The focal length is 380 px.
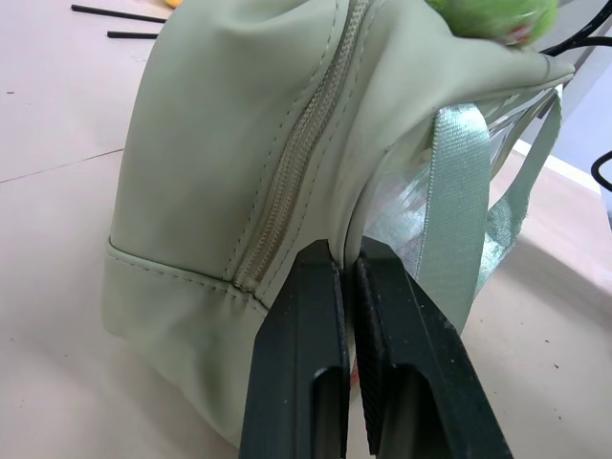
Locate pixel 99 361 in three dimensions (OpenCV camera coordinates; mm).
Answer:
(-78, 49, 138)

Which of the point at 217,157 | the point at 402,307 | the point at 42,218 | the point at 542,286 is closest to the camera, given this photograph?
the point at 402,307

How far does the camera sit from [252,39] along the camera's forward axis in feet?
0.306

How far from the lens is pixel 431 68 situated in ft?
0.298

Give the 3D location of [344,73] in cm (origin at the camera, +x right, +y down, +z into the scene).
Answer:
(0.9, -3.9, 9.3)

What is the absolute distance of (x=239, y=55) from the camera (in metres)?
0.096

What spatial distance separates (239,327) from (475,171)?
82mm

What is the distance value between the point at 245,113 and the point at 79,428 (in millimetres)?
117

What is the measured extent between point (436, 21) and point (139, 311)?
4.89 inches

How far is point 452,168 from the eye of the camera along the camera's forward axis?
9.6 centimetres

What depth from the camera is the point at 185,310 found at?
11.9cm

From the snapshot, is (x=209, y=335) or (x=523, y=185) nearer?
(x=209, y=335)

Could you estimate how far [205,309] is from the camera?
119mm

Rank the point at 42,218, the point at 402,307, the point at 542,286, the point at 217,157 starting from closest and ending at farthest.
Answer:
the point at 402,307, the point at 217,157, the point at 42,218, the point at 542,286

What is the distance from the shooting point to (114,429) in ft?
0.410

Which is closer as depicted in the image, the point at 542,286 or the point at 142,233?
the point at 142,233

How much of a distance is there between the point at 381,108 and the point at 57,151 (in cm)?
21.8

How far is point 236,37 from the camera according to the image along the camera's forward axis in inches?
3.72

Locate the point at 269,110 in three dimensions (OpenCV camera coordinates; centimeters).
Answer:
(-1.1, -3.2, 10.1)

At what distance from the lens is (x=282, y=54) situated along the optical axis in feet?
0.306

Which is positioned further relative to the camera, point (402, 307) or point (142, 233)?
point (142, 233)

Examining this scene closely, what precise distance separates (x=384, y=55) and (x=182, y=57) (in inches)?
2.13

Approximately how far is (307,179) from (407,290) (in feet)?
0.150
